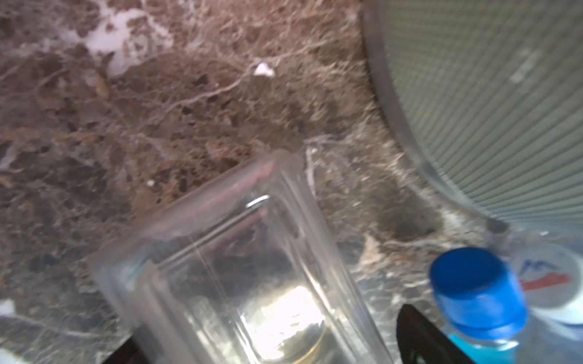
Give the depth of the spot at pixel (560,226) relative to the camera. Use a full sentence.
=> The spot at pixel (560,226) lies at roughly 11.1 centimeters from the camera.
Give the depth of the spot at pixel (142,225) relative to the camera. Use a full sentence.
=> The spot at pixel (142,225) lies at roughly 10.6 centimeters from the camera.
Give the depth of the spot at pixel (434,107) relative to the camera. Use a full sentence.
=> The spot at pixel (434,107) lies at roughly 10.1 centimeters from the camera.
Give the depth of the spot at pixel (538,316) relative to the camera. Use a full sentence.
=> The spot at pixel (538,316) lies at roughly 11.7 centimeters from the camera.
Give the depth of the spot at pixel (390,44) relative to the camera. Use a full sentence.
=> The spot at pixel (390,44) lies at roughly 10.9 centimeters from the camera.
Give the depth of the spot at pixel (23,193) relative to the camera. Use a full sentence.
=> The spot at pixel (23,193) lies at roughly 9.6 centimeters from the camera.
